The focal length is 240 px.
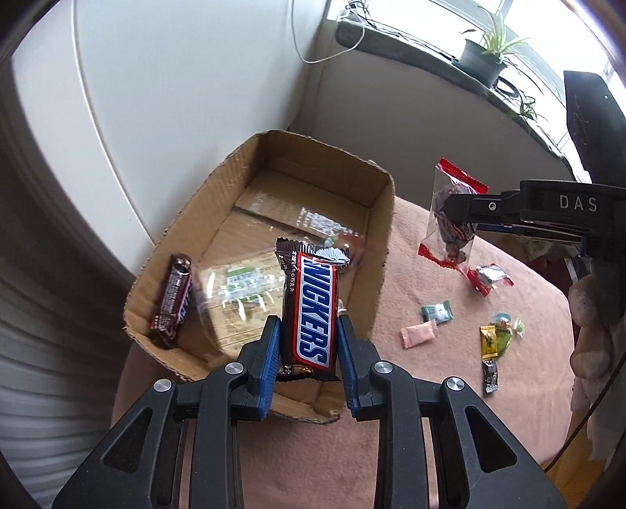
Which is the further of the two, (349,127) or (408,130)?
(349,127)

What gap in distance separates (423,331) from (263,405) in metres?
0.217

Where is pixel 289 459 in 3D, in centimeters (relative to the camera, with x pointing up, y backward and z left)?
(-17.0, -15.3, 1.6)

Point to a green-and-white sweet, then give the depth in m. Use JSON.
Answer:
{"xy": [436, 311], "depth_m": 0.247}

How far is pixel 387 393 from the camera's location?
0.066 metres

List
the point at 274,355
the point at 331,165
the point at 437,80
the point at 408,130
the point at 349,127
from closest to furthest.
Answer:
the point at 274,355 < the point at 331,165 < the point at 437,80 < the point at 408,130 < the point at 349,127

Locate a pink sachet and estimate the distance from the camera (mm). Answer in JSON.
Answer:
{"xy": [419, 333], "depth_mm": 230}

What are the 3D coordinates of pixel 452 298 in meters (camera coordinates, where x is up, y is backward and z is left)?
(-0.048, -0.266, -0.184)

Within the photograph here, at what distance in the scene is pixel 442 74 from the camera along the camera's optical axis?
0.406 meters

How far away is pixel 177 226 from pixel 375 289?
6.66 inches

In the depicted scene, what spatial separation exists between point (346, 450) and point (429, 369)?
0.396 feet

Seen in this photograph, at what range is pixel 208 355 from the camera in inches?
6.41

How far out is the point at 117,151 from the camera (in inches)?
4.23

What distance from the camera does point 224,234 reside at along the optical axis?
241mm

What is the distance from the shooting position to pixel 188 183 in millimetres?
221

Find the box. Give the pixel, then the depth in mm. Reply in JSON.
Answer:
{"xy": [385, 219], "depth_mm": 231}

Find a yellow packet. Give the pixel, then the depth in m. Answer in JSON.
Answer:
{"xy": [491, 341], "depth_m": 0.236}

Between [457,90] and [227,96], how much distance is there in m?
0.592

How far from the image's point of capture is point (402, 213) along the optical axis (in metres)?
0.311

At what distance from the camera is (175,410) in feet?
0.193

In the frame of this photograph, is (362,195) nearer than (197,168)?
No

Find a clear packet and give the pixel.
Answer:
(239, 286)
